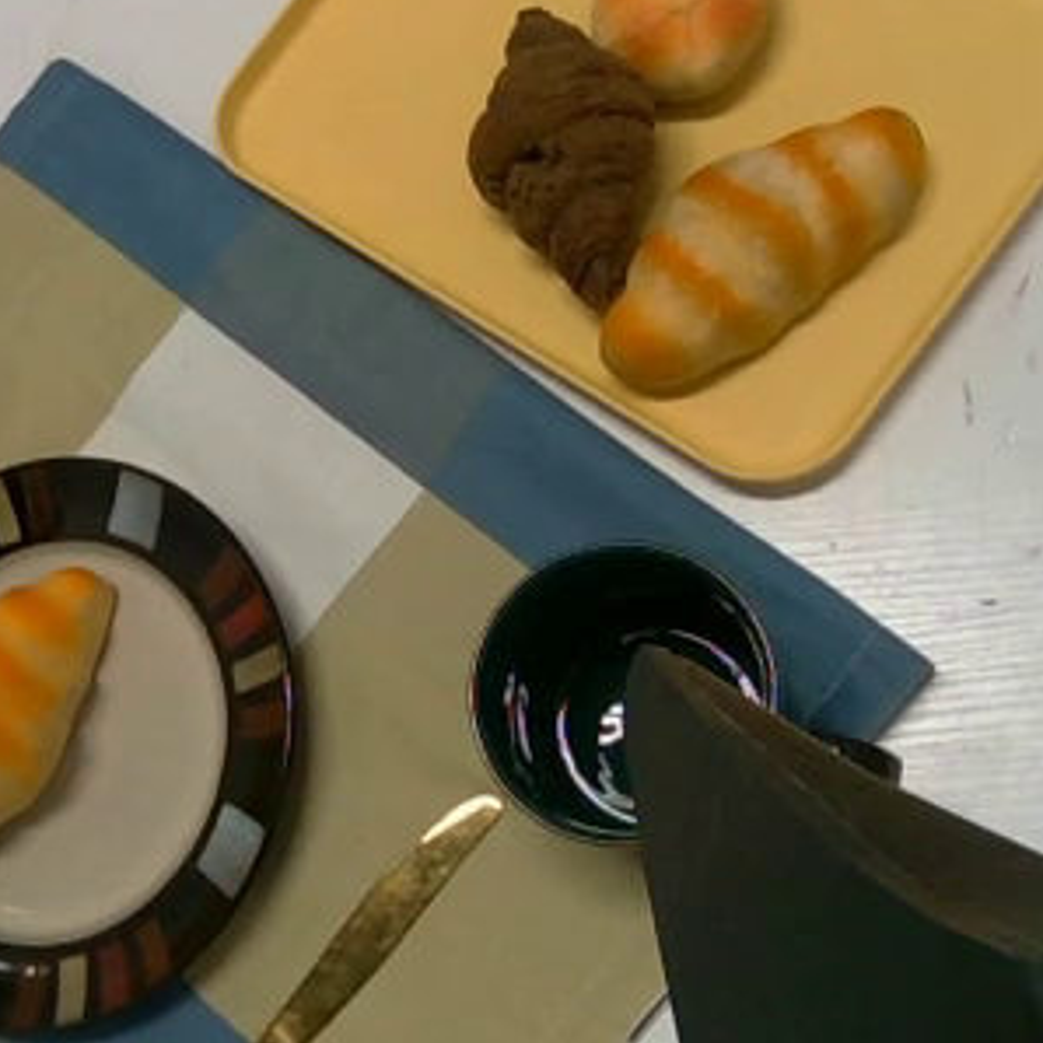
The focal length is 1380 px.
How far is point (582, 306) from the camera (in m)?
0.517
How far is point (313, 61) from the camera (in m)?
0.596
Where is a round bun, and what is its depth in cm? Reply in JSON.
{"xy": [680, 8], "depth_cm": 49.8}
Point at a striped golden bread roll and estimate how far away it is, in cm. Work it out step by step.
Pixel: (775, 225)
Edges: (608, 363), (905, 112)
Apparent size = √((905 − 608)² + (363 − 112)²) = 389 px
Real size ≈ 13.1 cm
Distance = focal length × real size / apparent size = 1380 × 13.1 / 389 = 46.5 cm
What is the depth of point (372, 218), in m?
0.562
